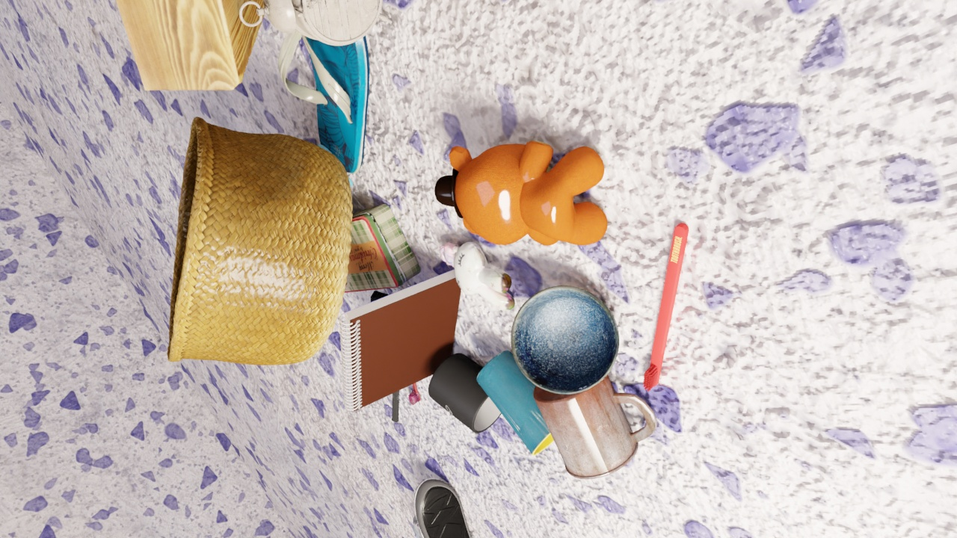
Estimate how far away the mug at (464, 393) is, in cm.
97.8
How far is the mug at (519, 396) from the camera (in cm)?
87.9
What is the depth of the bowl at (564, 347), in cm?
74.3
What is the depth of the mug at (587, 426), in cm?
77.7
